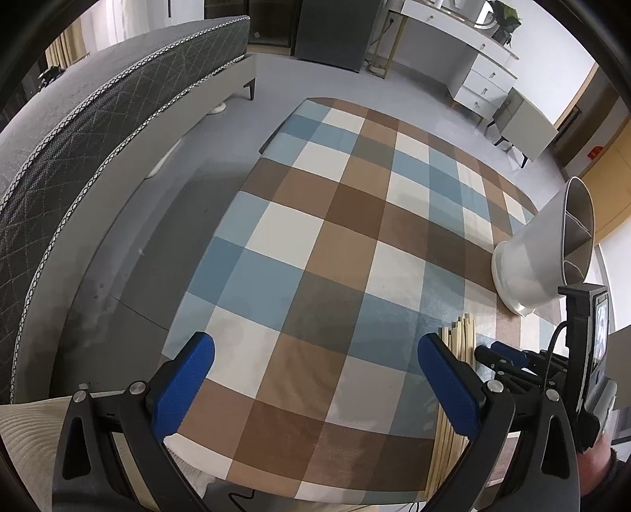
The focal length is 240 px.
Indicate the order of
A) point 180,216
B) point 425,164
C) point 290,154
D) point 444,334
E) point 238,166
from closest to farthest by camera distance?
point 444,334
point 290,154
point 425,164
point 180,216
point 238,166

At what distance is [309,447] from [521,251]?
308mm

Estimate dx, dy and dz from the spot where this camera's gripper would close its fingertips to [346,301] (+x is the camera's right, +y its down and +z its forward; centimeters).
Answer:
(3.0, -0.4, 9.6)

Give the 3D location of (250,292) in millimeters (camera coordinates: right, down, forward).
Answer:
(-58, 22, 215)

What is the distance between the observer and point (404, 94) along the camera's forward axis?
122.0 cm

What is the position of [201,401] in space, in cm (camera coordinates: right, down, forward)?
(-9.7, 11.3, 16.9)

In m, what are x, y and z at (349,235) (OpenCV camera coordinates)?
(0.037, -0.035, 0.256)

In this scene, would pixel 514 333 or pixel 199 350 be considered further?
pixel 514 333

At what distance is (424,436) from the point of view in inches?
7.06

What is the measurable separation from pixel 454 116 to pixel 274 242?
1.787 metres

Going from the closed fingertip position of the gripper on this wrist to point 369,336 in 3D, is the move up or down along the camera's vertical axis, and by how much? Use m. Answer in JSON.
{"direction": "down", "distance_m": 0.027}

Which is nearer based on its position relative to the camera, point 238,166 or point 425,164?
point 425,164

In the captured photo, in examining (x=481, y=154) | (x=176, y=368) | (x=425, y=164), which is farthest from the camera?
(x=481, y=154)

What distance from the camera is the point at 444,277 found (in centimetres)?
25.5

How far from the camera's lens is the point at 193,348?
8.9 centimetres

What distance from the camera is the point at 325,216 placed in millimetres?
261

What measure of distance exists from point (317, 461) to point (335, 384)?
75mm

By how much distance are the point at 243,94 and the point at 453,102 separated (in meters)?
1.463

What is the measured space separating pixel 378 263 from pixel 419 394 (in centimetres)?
14.1

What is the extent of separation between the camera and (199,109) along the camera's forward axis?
0.598 metres

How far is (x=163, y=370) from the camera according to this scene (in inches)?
2.83

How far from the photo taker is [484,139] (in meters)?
1.224

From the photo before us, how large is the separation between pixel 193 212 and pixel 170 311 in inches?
11.43

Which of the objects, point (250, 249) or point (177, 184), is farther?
point (177, 184)

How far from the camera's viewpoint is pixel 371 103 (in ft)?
3.489

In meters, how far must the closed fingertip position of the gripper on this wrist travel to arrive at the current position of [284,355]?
0.082

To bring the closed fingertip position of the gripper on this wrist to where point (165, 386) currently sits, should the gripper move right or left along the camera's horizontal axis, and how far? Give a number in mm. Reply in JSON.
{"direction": "left", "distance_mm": 50}
